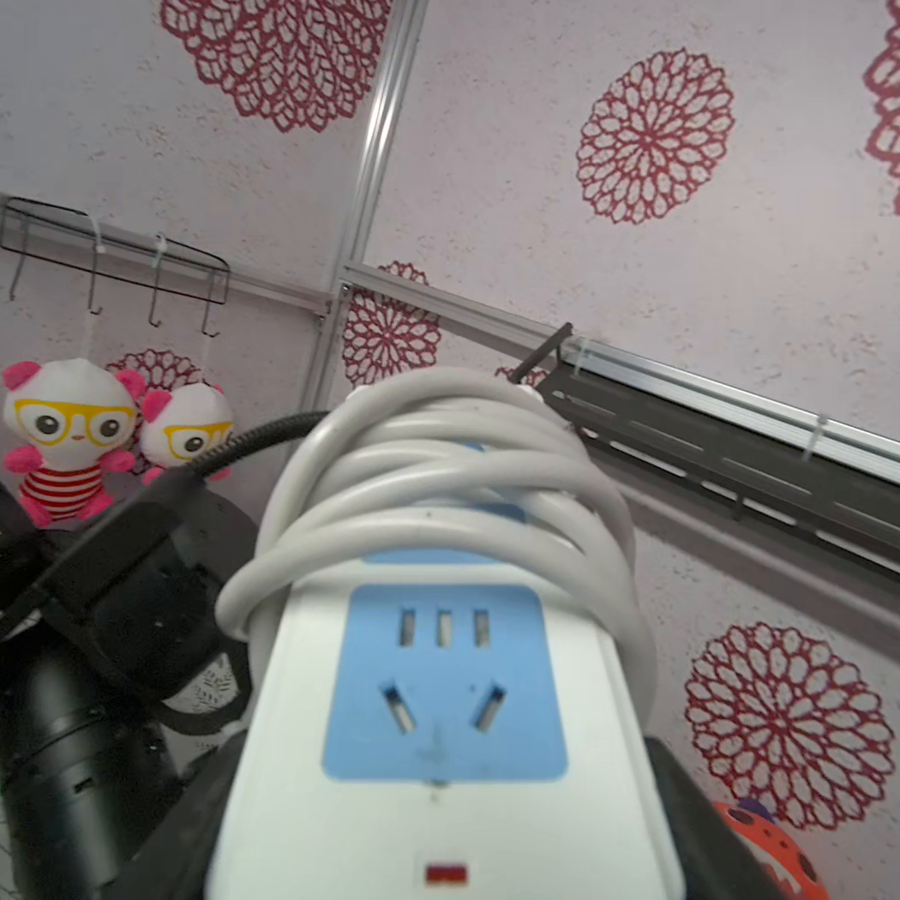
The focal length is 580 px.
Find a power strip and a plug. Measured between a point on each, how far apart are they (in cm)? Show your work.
Power strip: pixel (448, 829), depth ≈ 6.8 cm
Plug: pixel (443, 697), depth ≈ 8.2 cm
Offset across the image ≈ 0.9 cm
Depth offset = 8.2 - 6.8 = 1.4 cm
Total distance = √(offset across the image² + depth offset²) = √(0.9² + 1.4²) = 1.7 cm
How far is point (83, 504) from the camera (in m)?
0.69
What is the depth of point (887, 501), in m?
0.46
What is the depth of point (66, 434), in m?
0.64
